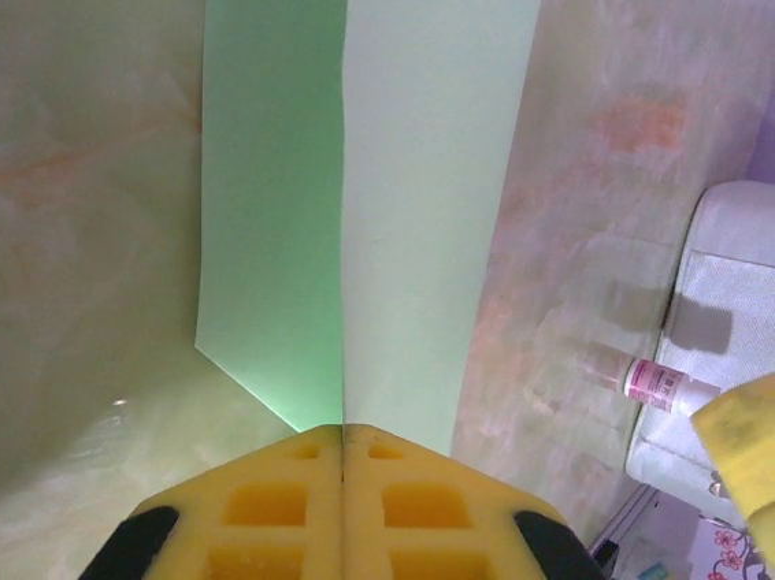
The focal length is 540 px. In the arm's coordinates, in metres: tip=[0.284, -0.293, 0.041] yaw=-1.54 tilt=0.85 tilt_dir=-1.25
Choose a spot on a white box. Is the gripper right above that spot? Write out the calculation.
White box: pixel (720, 335)
Spot straight below the gripper: (282, 385)
Gap right in the image ≈ 0.379 m
Gap up in the image ≈ -0.111 m (as if seen from straight overhead; perspective puts the point's pixel above the landing spot)
Image right, in the arm's axes = (cos(yaw), sin(yaw)) = (cos(-1.54), sin(-1.54)) = (0.031, -1.000)
Image up, in the arm's axes = (-sin(yaw), cos(yaw)) = (1.000, 0.031)
Move = gap right · image right + gap up · image up = 0.379 · (0.031, -1.000) + (-0.111) · (1.000, 0.031) = (-0.099, -0.382) m
Target = tip + move = (0.284, -0.293) + (-0.099, -0.382) = (0.185, -0.675) m
Length of the move = √((-0.099)² + (-0.382)²) = 0.395 m
Lined up (within 0.02 m)? 0.395 ≥ 0.02, so no
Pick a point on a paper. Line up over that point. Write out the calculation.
Paper: pixel (433, 170)
Spot straight below the gripper: (282, 385)
Gap right in the image ≈ 0.059 m
Gap up in the image ≈ 0.035 m
Image right, in the arm's axes = (cos(yaw), sin(yaw)) = (cos(-1.54), sin(-1.54)) = (0.031, -1.000)
Image up, in the arm's axes = (-sin(yaw), cos(yaw)) = (1.000, 0.031)
Move = gap right · image right + gap up · image up = 0.059 · (0.031, -1.000) + 0.035 · (1.000, 0.031) = (0.037, -0.058) m
Target = tip + move = (0.284, -0.293) + (0.037, -0.058) = (0.321, -0.351) m
Length of the move = √(0.037² + (-0.058)²) = 0.069 m
Lined up to begin with (within 0.02 m)? 0.069 ≥ 0.02, so no
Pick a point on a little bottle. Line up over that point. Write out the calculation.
Little bottle: pixel (659, 385)
Spot straight below the gripper: (282, 385)
Gap right in the image ≈ 0.312 m
Gap up in the image ≈ -0.130 m
Image right, in the arm's axes = (cos(yaw), sin(yaw)) = (cos(-1.54), sin(-1.54)) = (0.031, -1.000)
Image up, in the arm's axes = (-sin(yaw), cos(yaw)) = (1.000, 0.031)
Move = gap right · image right + gap up · image up = 0.312 · (0.031, -1.000) + (-0.130) · (1.000, 0.031) = (-0.120, -0.316) m
Target = tip + move = (0.284, -0.293) + (-0.120, -0.316) = (0.164, -0.609) m
Length of the move = √((-0.120)² + (-0.316)²) = 0.338 m
Lined up to begin with (within 0.02 m)? 0.338 ≥ 0.02, so no
